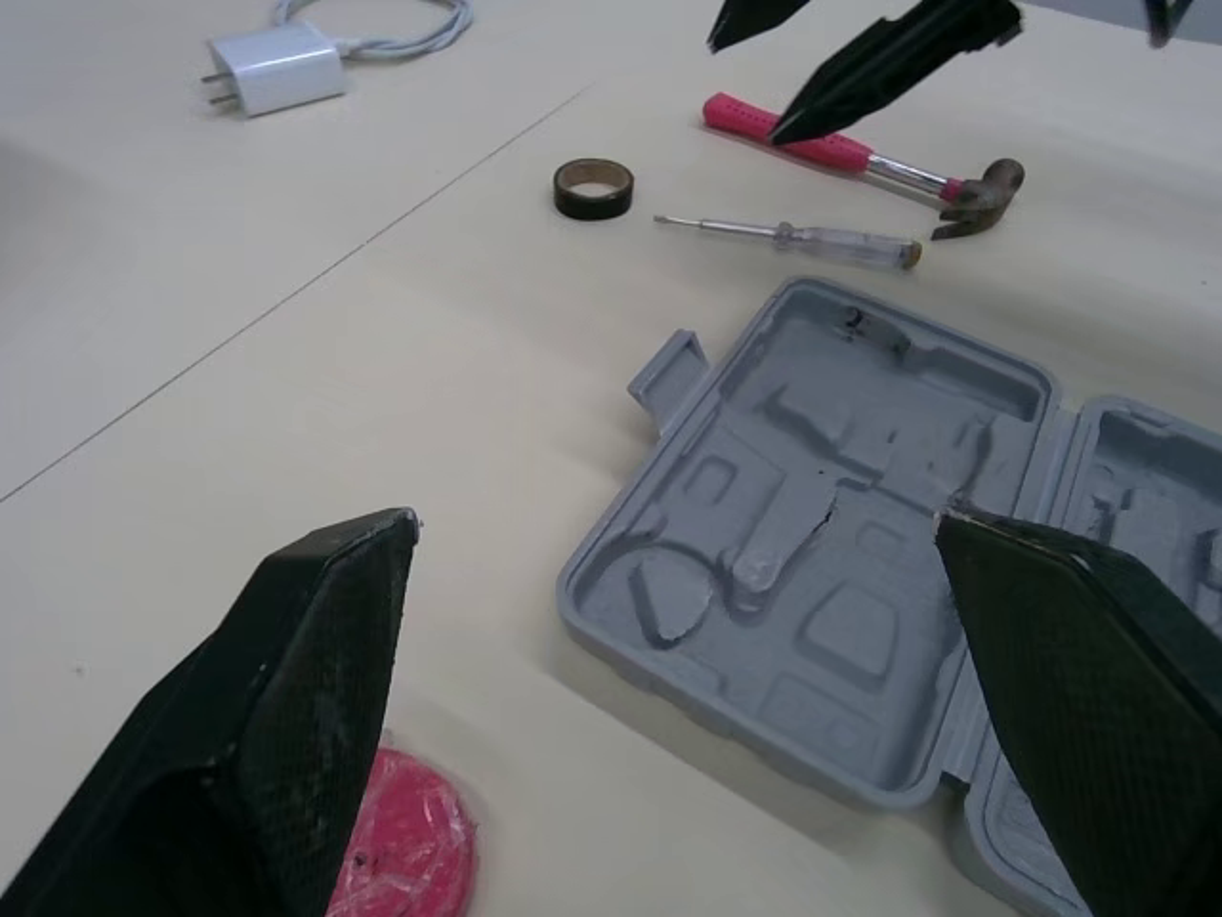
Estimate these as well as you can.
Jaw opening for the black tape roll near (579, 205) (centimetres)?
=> roughly 4.1 centimetres
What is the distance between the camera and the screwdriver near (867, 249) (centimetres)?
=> It's roughly 37.3 centimetres from the lens.
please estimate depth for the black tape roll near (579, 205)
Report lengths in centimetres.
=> Looks like 39.0 centimetres.
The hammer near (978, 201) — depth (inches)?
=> It's 15.3 inches away.
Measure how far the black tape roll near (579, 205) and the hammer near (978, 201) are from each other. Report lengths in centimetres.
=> Approximately 20.7 centimetres.
